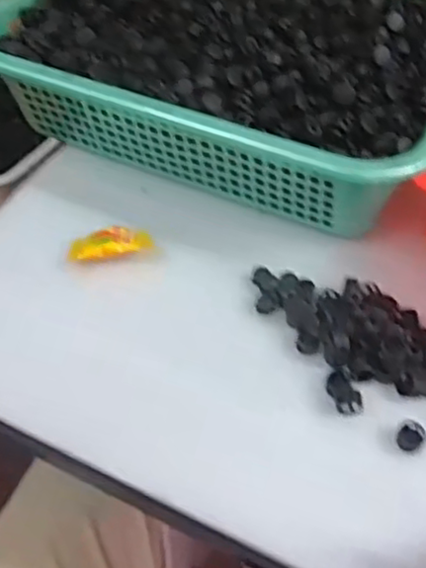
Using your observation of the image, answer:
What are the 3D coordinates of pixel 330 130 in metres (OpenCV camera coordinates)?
(0.082, -0.107, 0.469)

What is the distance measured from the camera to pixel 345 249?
506mm

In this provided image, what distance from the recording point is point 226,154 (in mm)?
502

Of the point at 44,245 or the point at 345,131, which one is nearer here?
the point at 345,131

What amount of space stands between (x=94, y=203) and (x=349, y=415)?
0.820 feet

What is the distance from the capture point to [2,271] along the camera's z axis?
504 mm

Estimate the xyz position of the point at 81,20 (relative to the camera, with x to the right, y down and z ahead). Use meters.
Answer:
(-0.114, -0.227, 0.578)

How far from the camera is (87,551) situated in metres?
0.52

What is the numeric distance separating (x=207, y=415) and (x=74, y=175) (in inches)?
8.83

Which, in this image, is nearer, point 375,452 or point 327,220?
point 375,452

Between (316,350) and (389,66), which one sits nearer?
(316,350)

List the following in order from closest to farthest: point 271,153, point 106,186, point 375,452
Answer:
point 375,452 < point 271,153 < point 106,186

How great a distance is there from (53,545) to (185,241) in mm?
234

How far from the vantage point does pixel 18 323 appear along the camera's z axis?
0.49 m

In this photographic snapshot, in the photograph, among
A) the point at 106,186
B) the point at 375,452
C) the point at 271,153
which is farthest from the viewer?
the point at 106,186

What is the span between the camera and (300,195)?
0.50 m

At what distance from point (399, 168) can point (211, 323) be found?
167 mm

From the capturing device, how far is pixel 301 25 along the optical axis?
22.27 inches

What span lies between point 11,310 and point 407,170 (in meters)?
0.28

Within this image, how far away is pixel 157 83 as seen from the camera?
51.2cm

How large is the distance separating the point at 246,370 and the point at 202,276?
80 mm

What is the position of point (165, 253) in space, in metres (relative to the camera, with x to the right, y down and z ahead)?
(-0.035, -0.024, 0.519)

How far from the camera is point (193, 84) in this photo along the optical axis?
1.668 feet
